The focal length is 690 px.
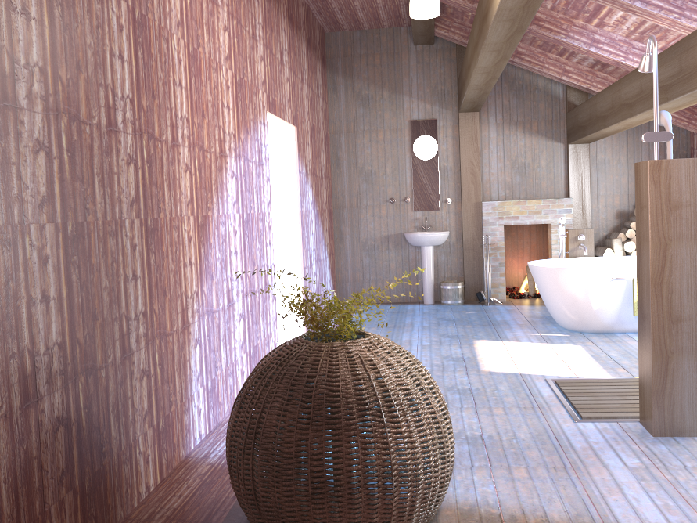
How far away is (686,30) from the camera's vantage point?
5.27 meters

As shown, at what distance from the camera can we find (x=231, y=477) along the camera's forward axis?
2814mm

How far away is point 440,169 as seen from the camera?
9138mm

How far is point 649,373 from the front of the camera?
12.4 ft

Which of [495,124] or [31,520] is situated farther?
[495,124]

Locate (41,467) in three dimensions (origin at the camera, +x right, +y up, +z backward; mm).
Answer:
(-1063, -714, -2408)

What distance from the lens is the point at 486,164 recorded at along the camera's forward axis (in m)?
9.07

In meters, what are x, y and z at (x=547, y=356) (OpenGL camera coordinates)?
(1.64, -0.78, -5.76)

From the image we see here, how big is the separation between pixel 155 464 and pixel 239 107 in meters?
2.68

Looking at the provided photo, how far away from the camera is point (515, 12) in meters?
4.28

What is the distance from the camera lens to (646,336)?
3.80 metres

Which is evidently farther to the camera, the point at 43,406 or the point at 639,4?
the point at 639,4

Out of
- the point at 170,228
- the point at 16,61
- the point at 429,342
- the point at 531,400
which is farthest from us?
the point at 429,342

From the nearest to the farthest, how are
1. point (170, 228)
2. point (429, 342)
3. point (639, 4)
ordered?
point (170, 228) → point (639, 4) → point (429, 342)

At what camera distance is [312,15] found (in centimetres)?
824

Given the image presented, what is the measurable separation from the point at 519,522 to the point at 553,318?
175 inches

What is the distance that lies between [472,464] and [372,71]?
667 centimetres

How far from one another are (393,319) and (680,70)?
160 inches

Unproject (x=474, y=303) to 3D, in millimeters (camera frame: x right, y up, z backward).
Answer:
(1621, -537, -8956)

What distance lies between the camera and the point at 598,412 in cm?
418

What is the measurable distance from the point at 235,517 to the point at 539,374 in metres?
2.92

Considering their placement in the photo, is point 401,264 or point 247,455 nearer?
point 247,455

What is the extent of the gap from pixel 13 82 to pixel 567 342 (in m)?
5.22
